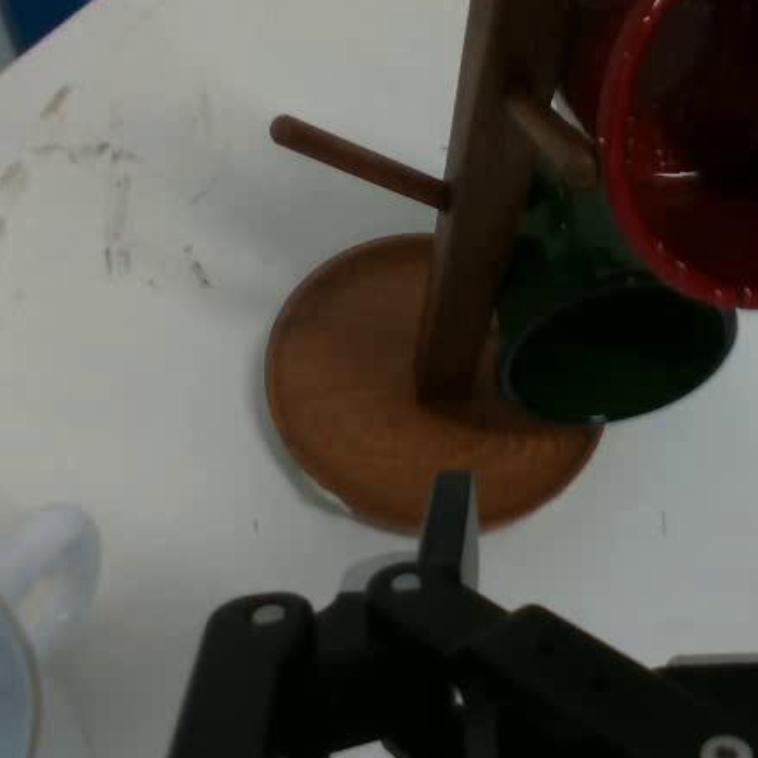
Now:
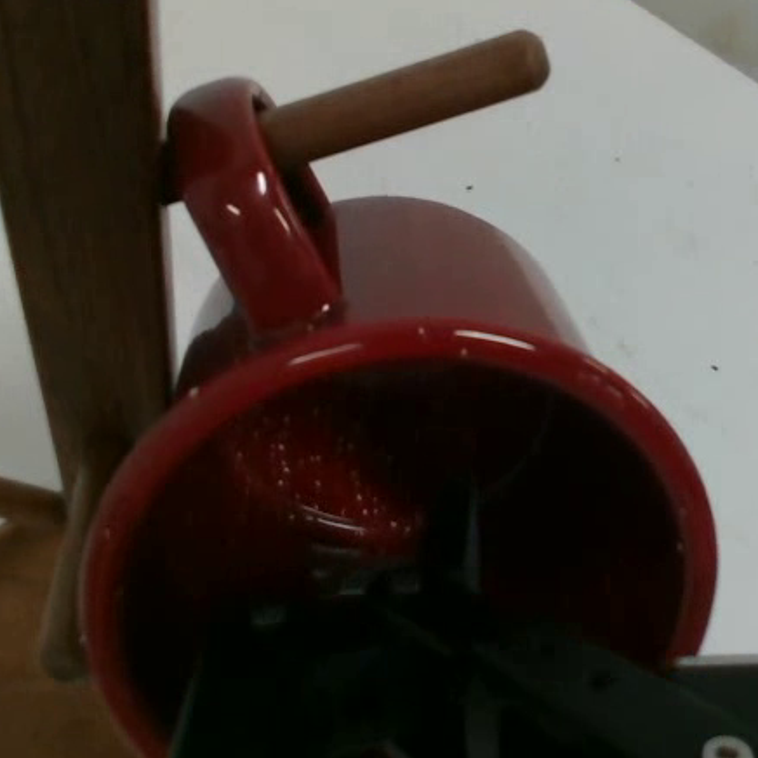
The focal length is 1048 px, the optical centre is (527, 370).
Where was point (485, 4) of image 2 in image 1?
out of view
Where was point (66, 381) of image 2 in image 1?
[508, 25]
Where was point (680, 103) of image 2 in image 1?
out of view
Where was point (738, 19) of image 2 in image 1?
out of view
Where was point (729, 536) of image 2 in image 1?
out of view
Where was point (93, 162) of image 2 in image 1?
out of view
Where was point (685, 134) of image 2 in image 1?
out of view
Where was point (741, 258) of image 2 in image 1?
out of view
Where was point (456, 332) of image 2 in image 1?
out of view
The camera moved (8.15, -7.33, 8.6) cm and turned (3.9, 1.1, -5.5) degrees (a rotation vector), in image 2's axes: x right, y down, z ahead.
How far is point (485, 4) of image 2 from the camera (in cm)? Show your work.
Same point in image 1: out of view, so can't triangulate
Depth by eye: about 61.8 cm
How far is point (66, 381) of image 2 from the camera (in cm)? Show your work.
Same point in image 1: (508, 25)
Lens distortion: small
Corrected for the turn = (508, 25) rotated by (-3.9, -1.1, 5.5) degrees = (518, 101)
Shift in x = 518 - 66 = 452 px
Pixels from centre = 518 - 527 = -9 px
Depth = (focal length * move right - pixels from centre * move ahead) / shift = (1048 * 8.15 - (-9) * 8.6) / 452 = (8541.2 - (-77.4)) / 452 = 8618.6 / 452 = 19.1 cm
